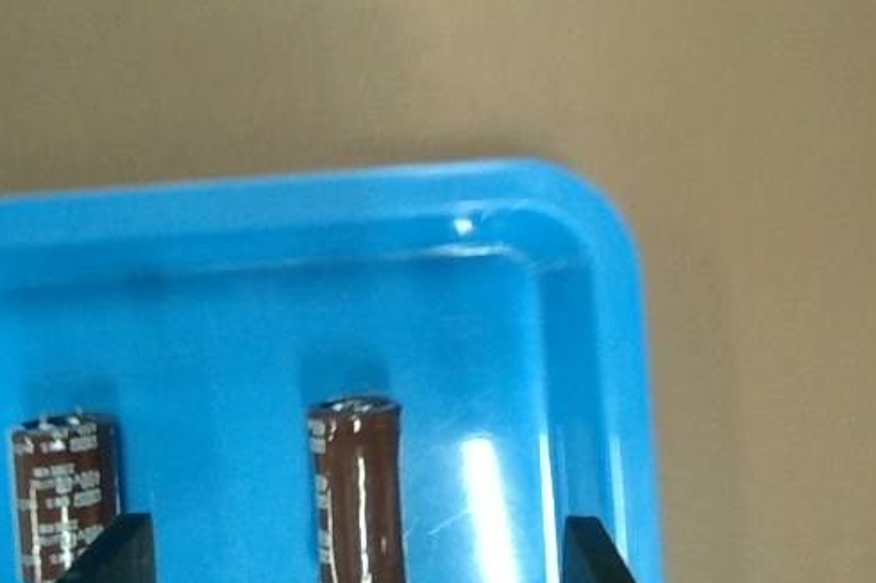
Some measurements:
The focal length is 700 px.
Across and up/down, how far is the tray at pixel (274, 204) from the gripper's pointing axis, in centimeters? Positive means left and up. [2.6, 8.4]
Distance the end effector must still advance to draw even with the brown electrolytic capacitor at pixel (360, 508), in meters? 0.033
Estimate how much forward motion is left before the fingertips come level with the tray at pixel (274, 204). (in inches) 1.5
